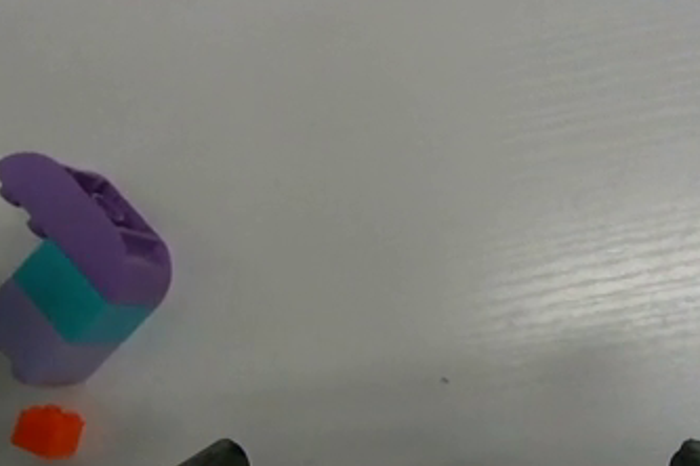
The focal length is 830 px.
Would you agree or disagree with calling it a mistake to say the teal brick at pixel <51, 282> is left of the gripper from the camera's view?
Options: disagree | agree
disagree
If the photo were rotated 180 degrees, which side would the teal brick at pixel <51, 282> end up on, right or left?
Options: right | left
right
